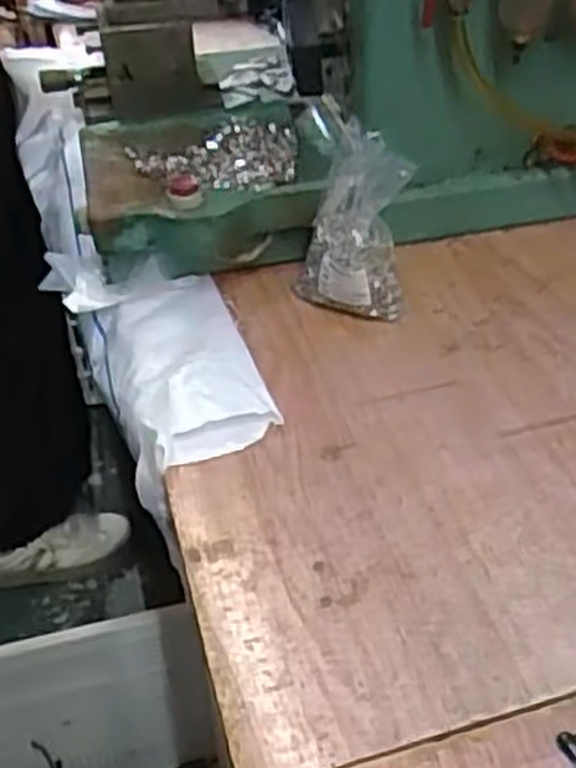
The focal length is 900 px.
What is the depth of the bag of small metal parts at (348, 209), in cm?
59.9
